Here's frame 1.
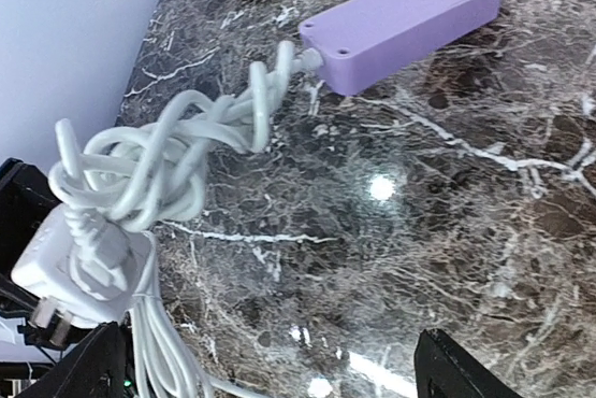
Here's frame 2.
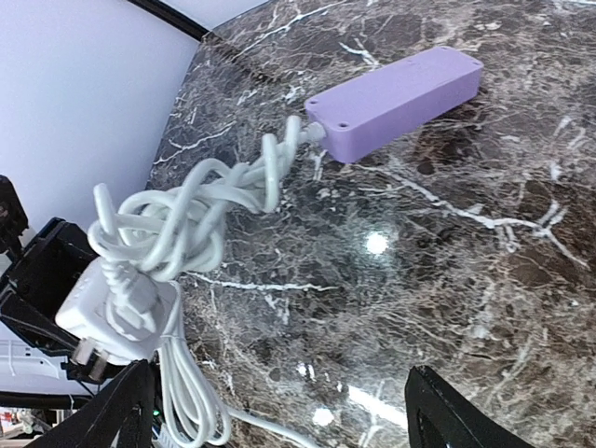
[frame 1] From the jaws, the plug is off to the left as seen in the photo.
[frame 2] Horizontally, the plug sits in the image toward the left.
